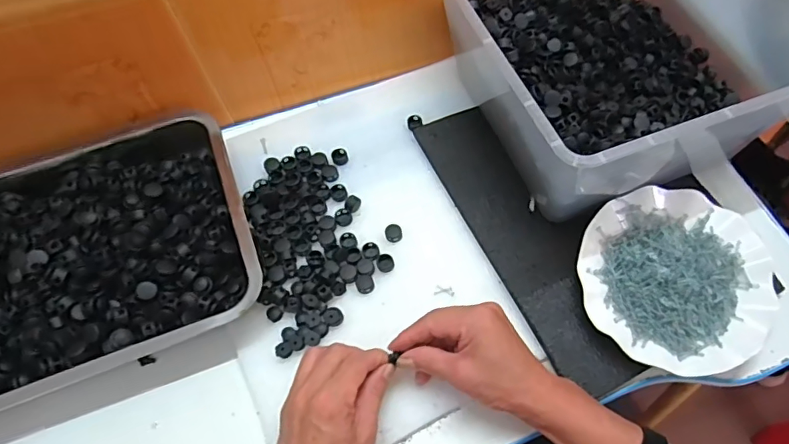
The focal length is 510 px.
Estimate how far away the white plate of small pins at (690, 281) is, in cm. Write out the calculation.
Edge pixels: (579, 281), (774, 281)
Actual span ≈ 18.8 cm
Span in the image = 774 − 579 = 195 px
Distance = focal length × actual span ÷ span in the image = 510 × 18.8 ÷ 195 = 49.2 cm
